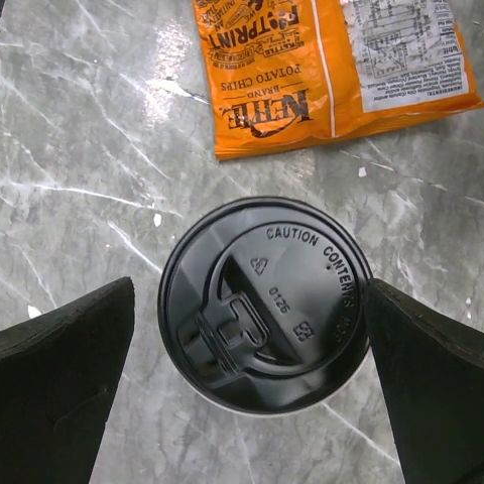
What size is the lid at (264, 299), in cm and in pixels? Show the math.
True size ~ 8.1 cm
Endpoints: (264, 198), (264, 413)
Apparent size = 413 - 198 = 215 px
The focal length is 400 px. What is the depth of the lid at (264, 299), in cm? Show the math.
Depth = focal length * true size / apparent size = 400 * 8.1 / 215 = 15.1 cm
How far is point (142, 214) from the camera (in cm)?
26.7
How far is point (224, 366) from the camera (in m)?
0.147
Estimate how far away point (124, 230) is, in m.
0.267
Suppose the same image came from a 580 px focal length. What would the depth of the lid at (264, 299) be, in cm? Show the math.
Depth = focal length * true size / apparent size = 580 * 8.1 / 215 = 21.9 cm
